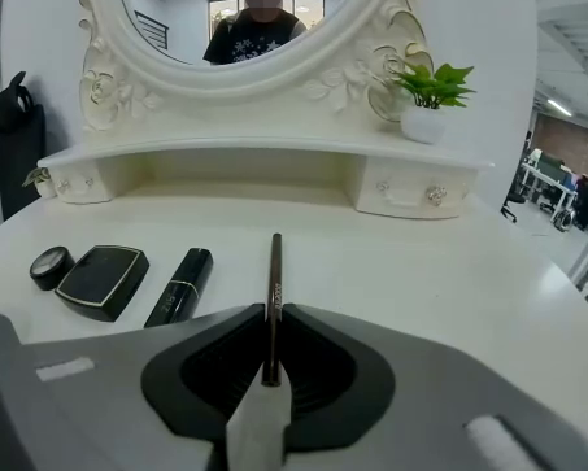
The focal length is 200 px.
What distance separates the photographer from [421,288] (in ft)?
0.50

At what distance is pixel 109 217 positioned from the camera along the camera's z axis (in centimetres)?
20.7

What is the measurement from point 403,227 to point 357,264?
9.4 centimetres

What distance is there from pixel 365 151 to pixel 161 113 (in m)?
0.34

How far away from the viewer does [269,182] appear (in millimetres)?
313

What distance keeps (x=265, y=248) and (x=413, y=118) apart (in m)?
0.23

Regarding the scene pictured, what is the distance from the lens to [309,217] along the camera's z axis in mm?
233

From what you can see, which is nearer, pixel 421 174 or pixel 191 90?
pixel 421 174

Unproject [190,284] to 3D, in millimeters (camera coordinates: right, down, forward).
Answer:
(-71, 36, 125)

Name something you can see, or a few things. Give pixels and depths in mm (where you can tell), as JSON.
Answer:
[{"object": "white worktop", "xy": [462, 274]}, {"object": "black lipstick tube", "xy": [179, 287], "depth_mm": 119}]

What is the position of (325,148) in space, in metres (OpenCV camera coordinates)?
(0.033, -0.087, 0.186)

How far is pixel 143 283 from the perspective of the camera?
0.14 metres

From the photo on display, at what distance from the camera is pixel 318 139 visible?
7.27 inches

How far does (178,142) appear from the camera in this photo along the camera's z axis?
188 mm

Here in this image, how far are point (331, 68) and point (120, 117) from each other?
0.39 meters

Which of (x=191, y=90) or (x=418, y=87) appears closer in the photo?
(x=418, y=87)

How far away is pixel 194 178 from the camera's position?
318 mm
